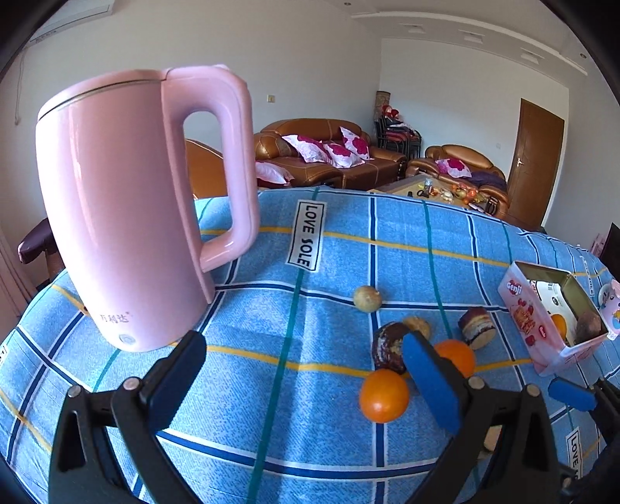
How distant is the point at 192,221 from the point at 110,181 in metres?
0.08

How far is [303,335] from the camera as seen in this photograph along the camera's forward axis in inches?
7.61

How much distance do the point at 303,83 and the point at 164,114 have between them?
3.03 metres

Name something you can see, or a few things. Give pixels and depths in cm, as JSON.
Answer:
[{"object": "tall pink kettle", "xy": [131, 209], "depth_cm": 12.0}, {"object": "oranges", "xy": [383, 395], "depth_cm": 12.6}]

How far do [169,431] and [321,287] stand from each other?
194 mm

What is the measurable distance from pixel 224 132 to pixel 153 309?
14.3 centimetres

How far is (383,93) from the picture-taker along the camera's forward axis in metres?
3.34

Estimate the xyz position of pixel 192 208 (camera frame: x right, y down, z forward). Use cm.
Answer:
(-9.0, -4.7, 17.6)

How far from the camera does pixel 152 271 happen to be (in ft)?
0.49

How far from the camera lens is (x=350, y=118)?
123.83 inches

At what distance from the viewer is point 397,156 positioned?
295.5 cm

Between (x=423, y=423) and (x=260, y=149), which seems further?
(x=260, y=149)

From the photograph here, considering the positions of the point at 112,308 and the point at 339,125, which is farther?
the point at 339,125

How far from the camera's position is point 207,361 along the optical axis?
6.43 inches

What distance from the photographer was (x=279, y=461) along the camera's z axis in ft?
0.35

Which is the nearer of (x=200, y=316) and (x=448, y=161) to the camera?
(x=200, y=316)

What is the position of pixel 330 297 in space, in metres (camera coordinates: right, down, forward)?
(0.027, 0.032, 0.230)

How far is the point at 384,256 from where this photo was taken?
26.4cm
